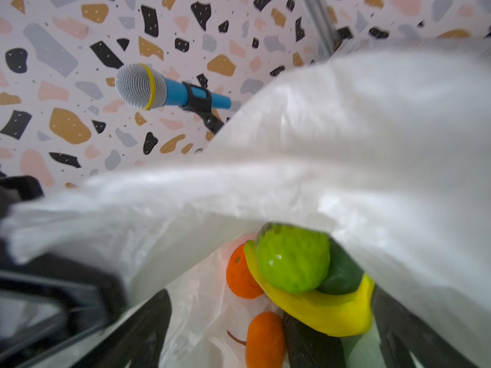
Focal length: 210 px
Suppose the blue microphone located at <148, 86> leans over sideways onto the banana located at <330, 312>. Which side of the blue microphone located at <148, 86> should be propped, right or left, camera's view?

right

If a printer prints this photo starting from its top edge, which of the banana located at <330, 312> or the blue microphone located at <148, 86> gets printed first?

the blue microphone

To slide the banana located at <330, 312> horizontally in the image until it touches the blue microphone located at <148, 86>, which way does the banana located at <330, 312> move, right or left?

left

